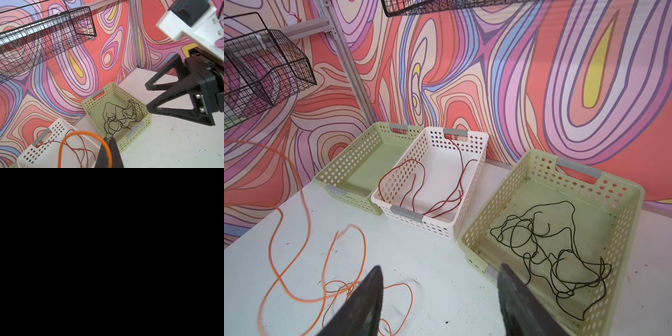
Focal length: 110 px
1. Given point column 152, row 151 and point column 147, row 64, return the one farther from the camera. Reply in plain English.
Point column 147, row 64 is farther.
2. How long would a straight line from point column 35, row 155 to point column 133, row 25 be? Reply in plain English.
~84.1 centimeters
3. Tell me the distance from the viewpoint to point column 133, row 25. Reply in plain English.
73.0 centimeters or so.
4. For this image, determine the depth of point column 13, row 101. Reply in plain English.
42.1 centimeters or so.
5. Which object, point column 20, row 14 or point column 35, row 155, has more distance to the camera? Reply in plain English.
That would be point column 35, row 155.
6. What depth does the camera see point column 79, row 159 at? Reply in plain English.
Roughly 44.5 centimeters from the viewpoint.
